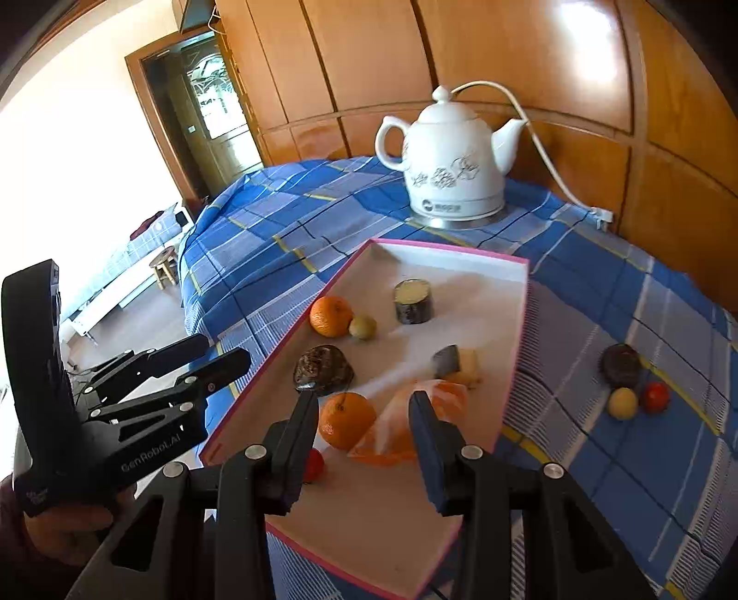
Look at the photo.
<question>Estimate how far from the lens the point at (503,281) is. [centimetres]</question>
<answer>I'd estimate 26.8 centimetres.</answer>
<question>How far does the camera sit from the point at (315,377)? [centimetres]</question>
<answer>Around 21.7 centimetres.</answer>
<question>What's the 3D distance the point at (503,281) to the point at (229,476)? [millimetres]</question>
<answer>Looks like 288 millimetres.</answer>
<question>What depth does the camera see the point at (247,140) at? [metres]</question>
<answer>It's about 3.223 metres away.</answer>
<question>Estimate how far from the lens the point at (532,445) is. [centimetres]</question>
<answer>The point at (532,445) sits about 15.5 centimetres away.</answer>
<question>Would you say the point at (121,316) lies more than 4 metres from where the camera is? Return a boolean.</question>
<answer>False</answer>
